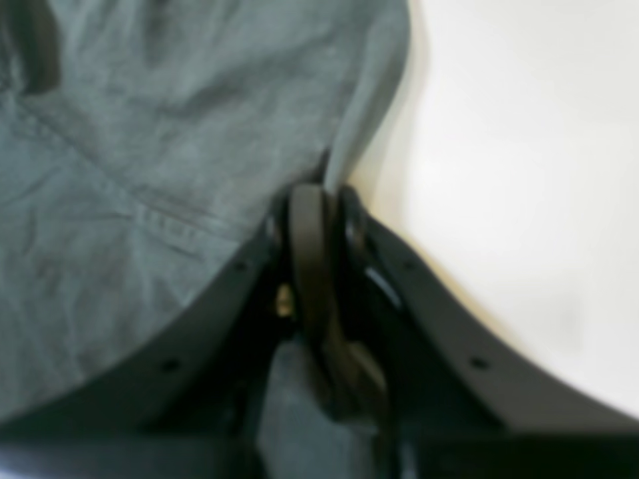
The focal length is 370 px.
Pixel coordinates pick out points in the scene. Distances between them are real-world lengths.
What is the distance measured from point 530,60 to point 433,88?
0.084 ft

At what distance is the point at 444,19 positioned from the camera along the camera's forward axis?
102 millimetres

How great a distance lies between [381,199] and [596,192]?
0.055 meters

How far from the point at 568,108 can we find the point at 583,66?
11mm

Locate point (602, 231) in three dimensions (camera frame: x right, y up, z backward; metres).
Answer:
(0.072, 0.002, -0.091)

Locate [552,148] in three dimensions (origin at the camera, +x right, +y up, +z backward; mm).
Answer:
(61, 24, -94)

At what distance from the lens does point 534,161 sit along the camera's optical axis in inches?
3.74

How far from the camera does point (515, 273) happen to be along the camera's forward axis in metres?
0.096

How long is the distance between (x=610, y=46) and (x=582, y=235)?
4.9 cm

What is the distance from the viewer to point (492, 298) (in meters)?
0.098

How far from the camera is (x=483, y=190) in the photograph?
3.89 inches

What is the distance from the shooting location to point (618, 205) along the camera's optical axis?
9.0cm

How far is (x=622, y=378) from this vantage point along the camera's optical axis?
0.089 m

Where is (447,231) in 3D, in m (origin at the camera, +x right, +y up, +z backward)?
(0.036, 0.002, -0.102)

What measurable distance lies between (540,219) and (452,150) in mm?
30

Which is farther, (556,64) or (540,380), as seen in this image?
(556,64)

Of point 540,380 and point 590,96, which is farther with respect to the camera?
point 590,96

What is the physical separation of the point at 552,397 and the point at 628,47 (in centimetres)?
9.3

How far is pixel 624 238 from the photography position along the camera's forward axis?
0.294 ft

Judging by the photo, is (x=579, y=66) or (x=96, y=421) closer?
(x=96, y=421)

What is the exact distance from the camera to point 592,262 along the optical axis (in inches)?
3.60
